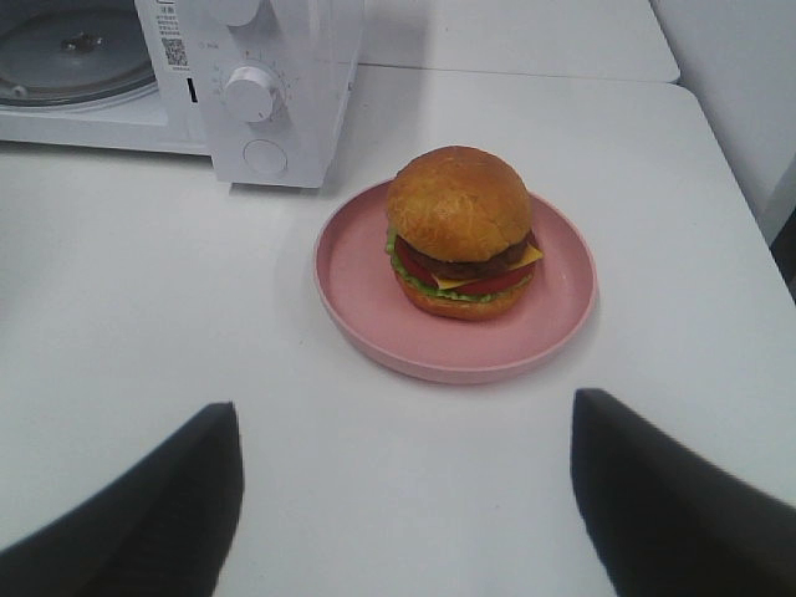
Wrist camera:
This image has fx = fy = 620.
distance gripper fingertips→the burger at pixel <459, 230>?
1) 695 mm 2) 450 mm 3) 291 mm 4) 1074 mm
3)

